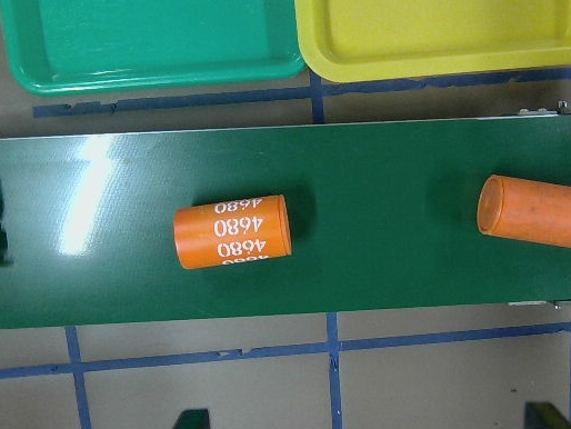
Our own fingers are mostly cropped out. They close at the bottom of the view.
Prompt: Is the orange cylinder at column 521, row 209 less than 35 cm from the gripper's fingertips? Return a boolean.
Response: True

